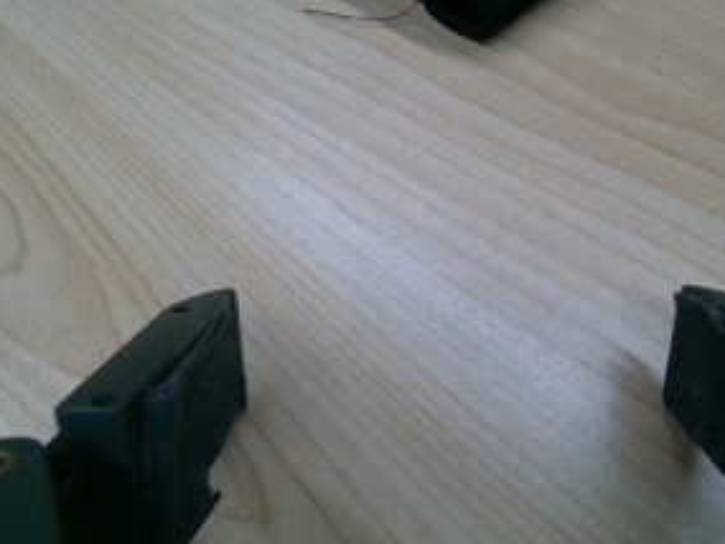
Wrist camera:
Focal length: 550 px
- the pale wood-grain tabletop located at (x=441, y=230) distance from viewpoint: 12.1 cm.
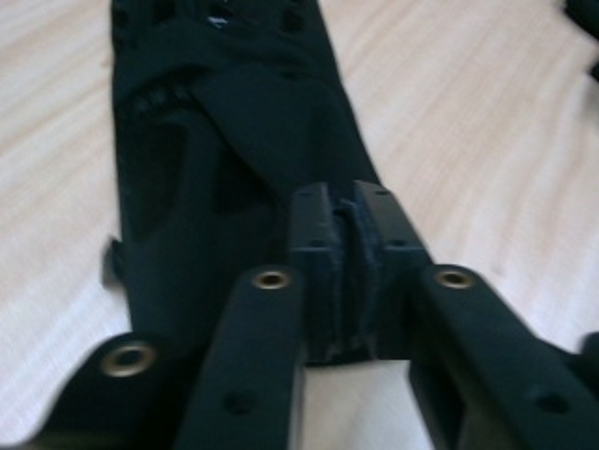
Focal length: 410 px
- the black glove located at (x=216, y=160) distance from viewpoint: 14.6 cm.
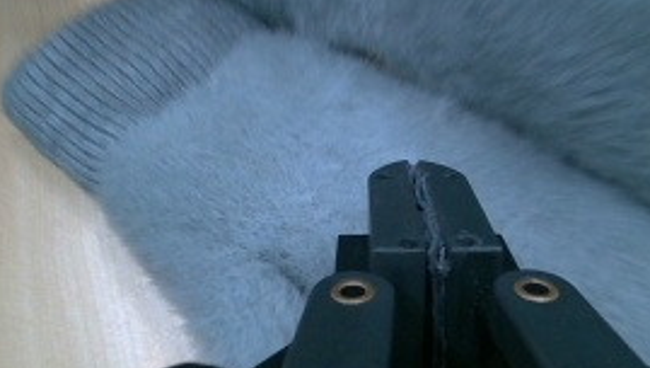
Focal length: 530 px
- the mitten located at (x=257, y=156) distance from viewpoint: 17.8 cm.
